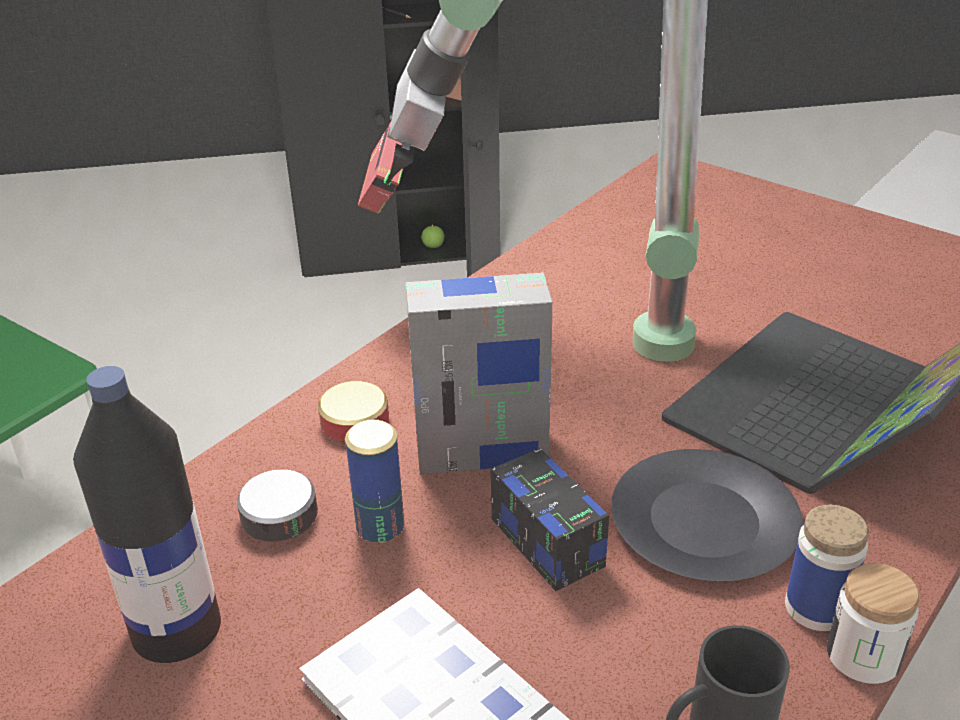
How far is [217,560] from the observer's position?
1128 millimetres

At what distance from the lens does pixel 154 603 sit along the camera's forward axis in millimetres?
972

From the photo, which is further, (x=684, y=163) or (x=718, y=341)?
(x=718, y=341)

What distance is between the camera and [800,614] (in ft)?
3.380

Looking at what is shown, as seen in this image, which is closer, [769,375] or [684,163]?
[684,163]

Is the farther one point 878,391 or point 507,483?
point 878,391

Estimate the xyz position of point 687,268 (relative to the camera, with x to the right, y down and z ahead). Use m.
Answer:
(0.258, -0.114, 1.317)

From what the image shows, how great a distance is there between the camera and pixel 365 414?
1.269m

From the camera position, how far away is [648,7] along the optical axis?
3803 mm

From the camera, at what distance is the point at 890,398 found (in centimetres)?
131.1

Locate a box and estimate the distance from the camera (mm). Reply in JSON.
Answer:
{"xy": [480, 369], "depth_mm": 1152}

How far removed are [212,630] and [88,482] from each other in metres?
0.227

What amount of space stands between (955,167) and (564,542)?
240.7 cm

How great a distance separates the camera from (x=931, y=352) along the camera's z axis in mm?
1408

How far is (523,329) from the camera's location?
1.128 meters

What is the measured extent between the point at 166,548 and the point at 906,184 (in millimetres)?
2514

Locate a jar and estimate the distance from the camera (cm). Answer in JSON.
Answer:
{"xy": [824, 563], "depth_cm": 97.9}

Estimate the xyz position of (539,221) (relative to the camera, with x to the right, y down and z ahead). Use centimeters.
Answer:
(19.2, -44.7, 342.3)

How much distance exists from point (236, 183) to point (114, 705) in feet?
9.542
